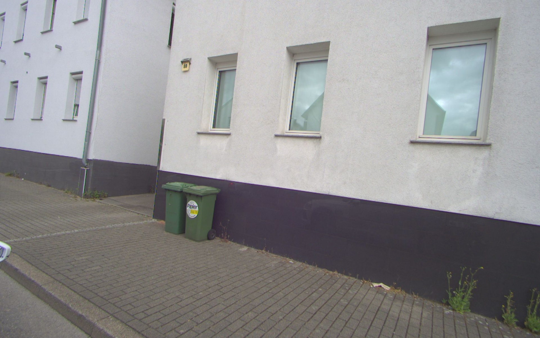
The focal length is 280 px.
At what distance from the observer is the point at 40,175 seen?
30.1ft

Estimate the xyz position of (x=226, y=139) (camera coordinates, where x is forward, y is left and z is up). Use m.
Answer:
(5.33, 0.86, 0.68)

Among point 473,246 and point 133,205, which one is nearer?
point 473,246

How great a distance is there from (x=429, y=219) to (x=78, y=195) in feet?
28.3

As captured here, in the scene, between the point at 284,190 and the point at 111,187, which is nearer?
the point at 284,190

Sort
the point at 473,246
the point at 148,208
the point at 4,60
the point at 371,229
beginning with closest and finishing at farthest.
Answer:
the point at 473,246
the point at 371,229
the point at 148,208
the point at 4,60

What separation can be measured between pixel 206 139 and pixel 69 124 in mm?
5682

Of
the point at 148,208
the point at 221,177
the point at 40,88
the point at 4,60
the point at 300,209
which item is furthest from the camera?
the point at 4,60

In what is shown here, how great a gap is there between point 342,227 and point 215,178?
8.56 ft

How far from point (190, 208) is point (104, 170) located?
4669 mm

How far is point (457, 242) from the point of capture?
3422 millimetres

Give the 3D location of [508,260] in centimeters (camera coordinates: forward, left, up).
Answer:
(316, -271, -92)

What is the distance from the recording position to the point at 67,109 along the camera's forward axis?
8702 millimetres

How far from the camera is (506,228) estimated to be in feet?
10.5

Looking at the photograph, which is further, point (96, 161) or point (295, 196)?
point (96, 161)

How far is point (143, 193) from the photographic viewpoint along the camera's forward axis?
30.1 ft

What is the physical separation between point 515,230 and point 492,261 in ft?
1.37

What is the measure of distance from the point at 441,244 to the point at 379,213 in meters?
0.81

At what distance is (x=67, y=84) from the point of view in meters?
8.68

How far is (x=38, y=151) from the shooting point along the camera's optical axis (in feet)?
30.7

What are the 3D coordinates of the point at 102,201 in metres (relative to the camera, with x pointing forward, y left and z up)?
(7.68, 4.68, -0.66)

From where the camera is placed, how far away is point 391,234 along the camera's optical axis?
377cm

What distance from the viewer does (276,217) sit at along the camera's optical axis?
4.65 meters
